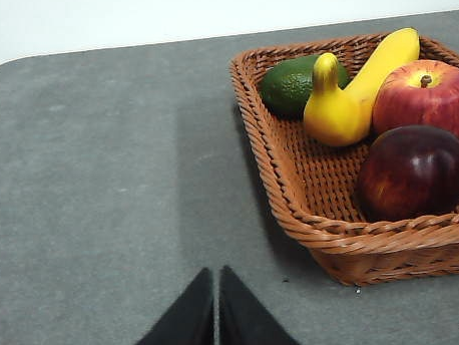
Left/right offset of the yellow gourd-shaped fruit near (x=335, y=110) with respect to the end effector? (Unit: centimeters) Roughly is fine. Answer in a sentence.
Compared with the fingertips, the yellow gourd-shaped fruit near (x=335, y=110) sits off to the side by 8 cm to the right.
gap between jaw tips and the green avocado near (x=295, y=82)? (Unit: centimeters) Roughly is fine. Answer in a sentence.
The distance separating the green avocado near (x=295, y=82) from the fingertips is 31 cm.
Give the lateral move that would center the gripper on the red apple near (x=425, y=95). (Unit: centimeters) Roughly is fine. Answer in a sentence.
The lateral move that lines the hand up with the red apple near (x=425, y=95) is 14 cm to the right.
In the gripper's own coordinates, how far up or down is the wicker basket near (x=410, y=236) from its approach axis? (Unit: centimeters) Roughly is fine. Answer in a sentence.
In the gripper frame, the vertical correction needed to align with the wicker basket near (x=410, y=236) is 3 cm down.
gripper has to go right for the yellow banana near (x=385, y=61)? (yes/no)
yes
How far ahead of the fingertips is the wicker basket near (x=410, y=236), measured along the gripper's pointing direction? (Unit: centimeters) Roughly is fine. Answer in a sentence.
In the gripper's forward direction, the gap from the tips to the wicker basket near (x=410, y=236) measures 8 cm.
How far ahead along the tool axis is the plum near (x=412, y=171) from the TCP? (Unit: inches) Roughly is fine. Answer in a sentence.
The forward distance from the fingertips along the tool axis to the plum near (x=412, y=171) is 5 in.
